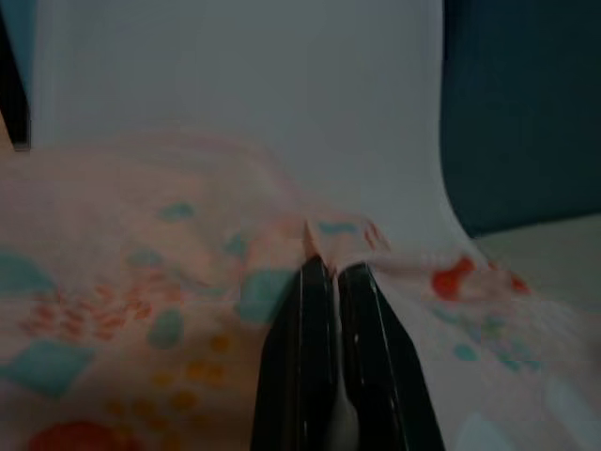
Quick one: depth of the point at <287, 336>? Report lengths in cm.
7.6
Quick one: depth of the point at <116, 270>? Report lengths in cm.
11.8
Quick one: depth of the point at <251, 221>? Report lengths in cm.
13.5
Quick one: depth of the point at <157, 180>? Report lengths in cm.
14.4
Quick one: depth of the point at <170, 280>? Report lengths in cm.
11.8
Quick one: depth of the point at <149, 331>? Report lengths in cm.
10.3
